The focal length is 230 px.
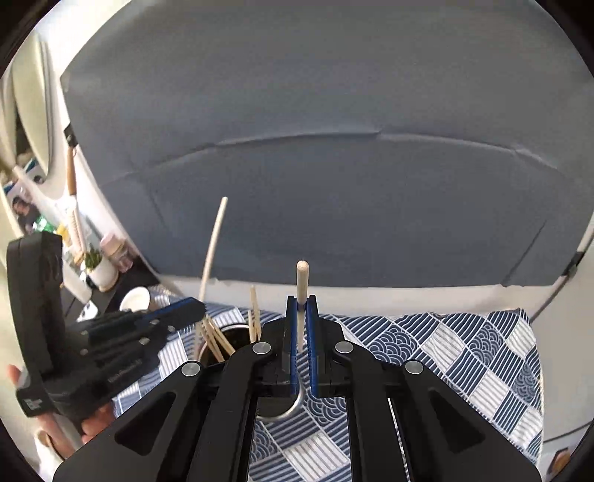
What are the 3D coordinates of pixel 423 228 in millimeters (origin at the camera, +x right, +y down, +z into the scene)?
(195, -29, 312)

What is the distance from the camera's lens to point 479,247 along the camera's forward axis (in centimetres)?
31.0

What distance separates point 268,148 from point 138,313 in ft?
0.78

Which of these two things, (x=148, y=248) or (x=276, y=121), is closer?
(x=276, y=121)

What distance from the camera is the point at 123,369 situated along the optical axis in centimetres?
8.2

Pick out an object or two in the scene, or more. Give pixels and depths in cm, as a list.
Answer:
- metal holder [282,410]: 28.8 cm

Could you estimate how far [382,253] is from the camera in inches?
14.41

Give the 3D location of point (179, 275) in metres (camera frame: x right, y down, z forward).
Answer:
(-0.314, 0.075, 0.553)

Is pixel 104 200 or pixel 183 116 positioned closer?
pixel 183 116

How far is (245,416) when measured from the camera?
48mm

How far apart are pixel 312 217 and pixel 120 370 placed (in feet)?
1.00

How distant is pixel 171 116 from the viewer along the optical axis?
25.0cm

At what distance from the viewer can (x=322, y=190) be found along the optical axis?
11.87 inches

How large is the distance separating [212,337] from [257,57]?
0.33 meters

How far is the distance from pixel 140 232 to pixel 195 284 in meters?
0.20

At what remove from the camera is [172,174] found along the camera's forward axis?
322 millimetres

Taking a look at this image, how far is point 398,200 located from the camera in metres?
0.29
